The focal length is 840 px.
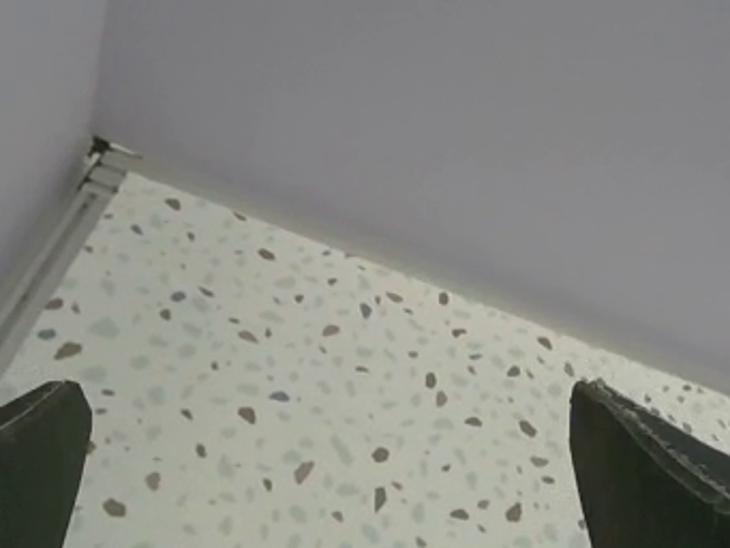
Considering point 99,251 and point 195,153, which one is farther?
point 195,153

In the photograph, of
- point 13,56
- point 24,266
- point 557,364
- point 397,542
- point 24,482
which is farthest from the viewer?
point 557,364

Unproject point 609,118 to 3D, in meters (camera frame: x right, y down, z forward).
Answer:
(0.239, -0.152, 0.811)

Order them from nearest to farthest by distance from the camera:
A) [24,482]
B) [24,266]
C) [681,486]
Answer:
[681,486]
[24,482]
[24,266]

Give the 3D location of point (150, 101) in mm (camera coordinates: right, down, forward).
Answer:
(-231, -187, 900)

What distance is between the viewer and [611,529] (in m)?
0.125

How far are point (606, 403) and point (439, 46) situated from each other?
0.704 meters

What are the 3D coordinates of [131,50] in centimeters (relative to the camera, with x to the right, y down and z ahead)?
(-24.1, -23.1, 85.8)

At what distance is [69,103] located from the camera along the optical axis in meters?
0.834

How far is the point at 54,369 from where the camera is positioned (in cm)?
73.9

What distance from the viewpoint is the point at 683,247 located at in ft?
2.967

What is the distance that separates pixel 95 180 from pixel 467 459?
50.0cm

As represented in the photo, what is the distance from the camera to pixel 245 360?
811 mm

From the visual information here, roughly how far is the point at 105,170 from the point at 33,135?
0.557ft

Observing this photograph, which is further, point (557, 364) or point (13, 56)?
point (557, 364)

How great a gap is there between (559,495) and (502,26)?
0.458 metres

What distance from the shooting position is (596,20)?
2.439 ft

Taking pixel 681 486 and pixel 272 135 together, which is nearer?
pixel 681 486

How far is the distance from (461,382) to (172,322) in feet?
1.000

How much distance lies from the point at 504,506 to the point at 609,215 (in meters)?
0.326

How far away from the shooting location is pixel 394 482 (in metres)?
0.779

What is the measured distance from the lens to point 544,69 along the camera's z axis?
78.6cm

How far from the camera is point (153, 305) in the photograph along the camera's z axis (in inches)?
32.17
